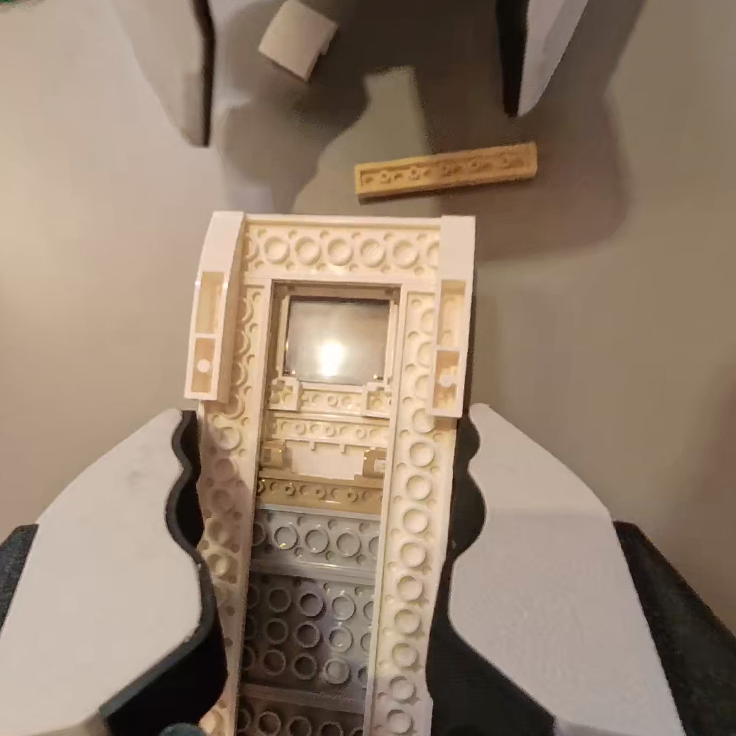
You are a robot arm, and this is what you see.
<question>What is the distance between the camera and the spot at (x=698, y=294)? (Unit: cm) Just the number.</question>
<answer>15.4</answer>
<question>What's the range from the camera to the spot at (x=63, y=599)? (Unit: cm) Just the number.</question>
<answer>6.9</answer>
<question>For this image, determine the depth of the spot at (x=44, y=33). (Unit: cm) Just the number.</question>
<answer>18.0</answer>
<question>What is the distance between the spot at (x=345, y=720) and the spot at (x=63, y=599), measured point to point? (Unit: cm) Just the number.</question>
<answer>8.6</answer>
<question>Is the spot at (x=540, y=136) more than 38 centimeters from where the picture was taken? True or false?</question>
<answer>False</answer>
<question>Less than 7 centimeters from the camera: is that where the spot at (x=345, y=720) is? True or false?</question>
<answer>False</answer>
